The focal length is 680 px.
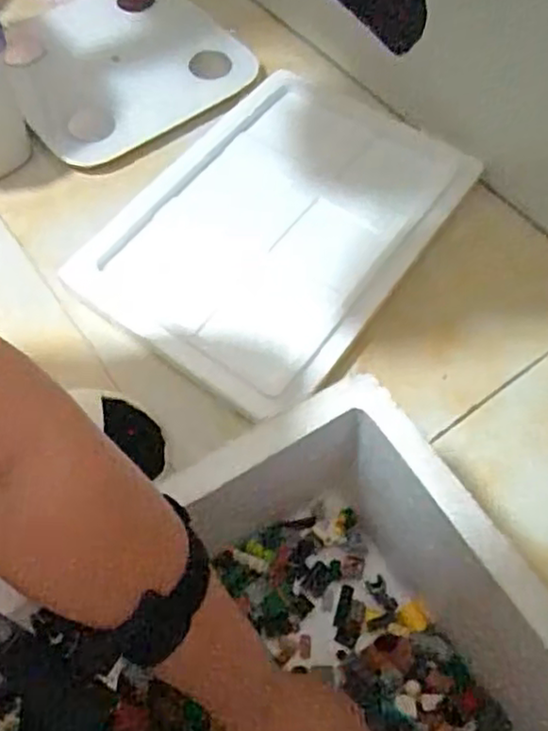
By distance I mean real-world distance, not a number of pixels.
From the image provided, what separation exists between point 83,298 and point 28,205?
0.171 metres

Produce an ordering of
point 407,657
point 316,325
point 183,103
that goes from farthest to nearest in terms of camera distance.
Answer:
point 183,103, point 316,325, point 407,657

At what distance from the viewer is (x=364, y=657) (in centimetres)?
53.2

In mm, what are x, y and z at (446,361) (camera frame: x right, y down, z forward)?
(168, -5, 679)

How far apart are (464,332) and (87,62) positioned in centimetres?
58.0

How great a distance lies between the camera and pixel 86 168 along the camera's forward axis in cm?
78.9

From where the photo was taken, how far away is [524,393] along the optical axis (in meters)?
0.673

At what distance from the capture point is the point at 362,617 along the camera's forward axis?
0.547 metres

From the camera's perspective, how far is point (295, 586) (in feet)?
1.830

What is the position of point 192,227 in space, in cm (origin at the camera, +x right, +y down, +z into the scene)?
(-8.9, -15.2, 72.8)

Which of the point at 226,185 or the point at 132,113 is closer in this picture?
the point at 226,185

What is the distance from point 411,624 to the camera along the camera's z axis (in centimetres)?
53.9

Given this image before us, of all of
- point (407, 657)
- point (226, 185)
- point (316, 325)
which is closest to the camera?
point (407, 657)

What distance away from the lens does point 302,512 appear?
571 millimetres

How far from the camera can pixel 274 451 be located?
42.5 cm

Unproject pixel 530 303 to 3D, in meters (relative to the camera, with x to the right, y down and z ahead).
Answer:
(0.266, -0.067, 0.724)

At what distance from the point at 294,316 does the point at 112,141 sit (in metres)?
0.329

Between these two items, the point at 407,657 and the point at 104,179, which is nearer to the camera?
the point at 407,657

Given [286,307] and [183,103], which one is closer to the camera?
[286,307]

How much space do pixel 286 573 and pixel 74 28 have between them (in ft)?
2.515

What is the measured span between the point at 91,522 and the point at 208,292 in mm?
432

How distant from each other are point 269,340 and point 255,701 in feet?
1.105

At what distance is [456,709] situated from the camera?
501 mm
